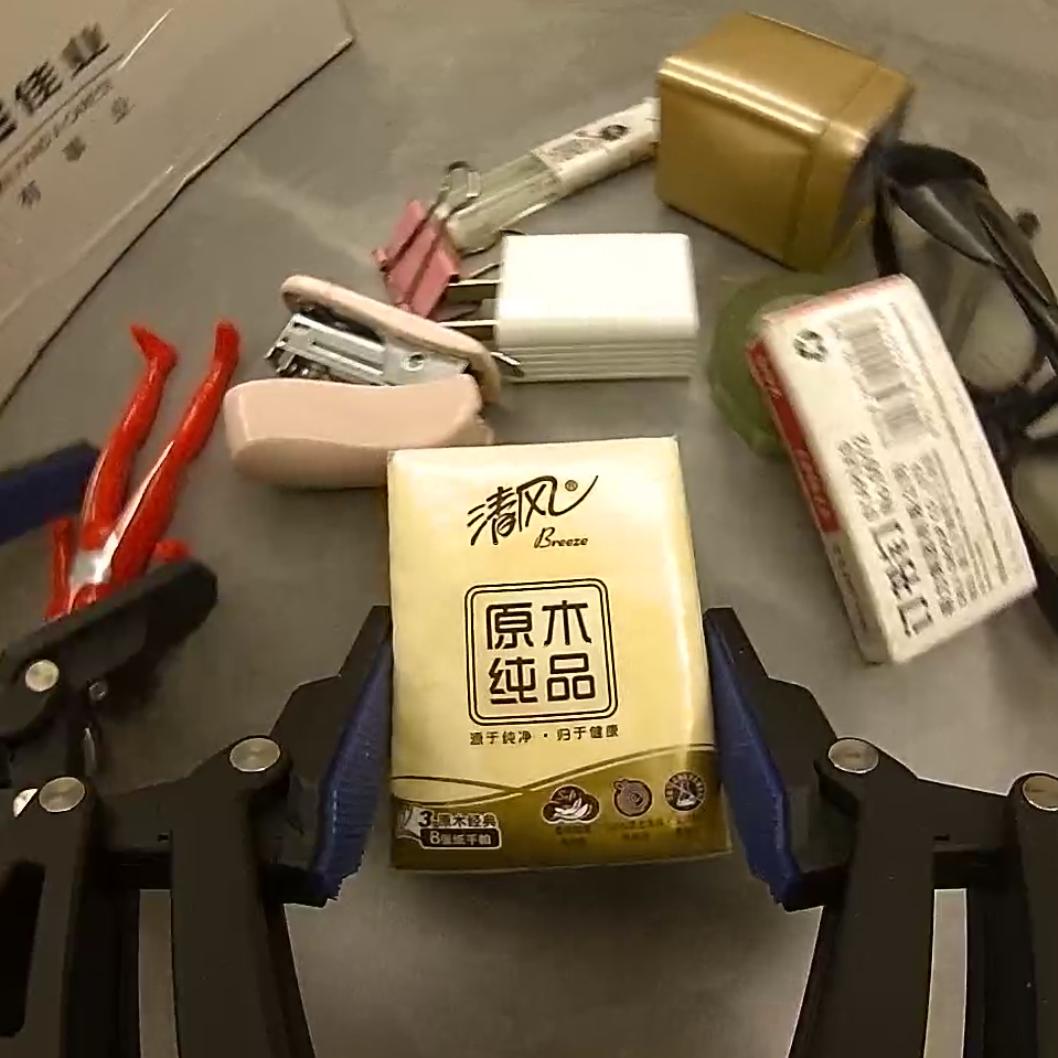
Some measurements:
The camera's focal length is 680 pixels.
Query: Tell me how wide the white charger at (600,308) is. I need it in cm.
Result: 4
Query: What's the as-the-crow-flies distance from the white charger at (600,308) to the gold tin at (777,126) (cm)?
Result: 5
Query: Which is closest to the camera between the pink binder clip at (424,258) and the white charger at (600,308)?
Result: white charger
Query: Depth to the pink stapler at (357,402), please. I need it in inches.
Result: 5
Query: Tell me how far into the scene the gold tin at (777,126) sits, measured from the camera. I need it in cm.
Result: 12
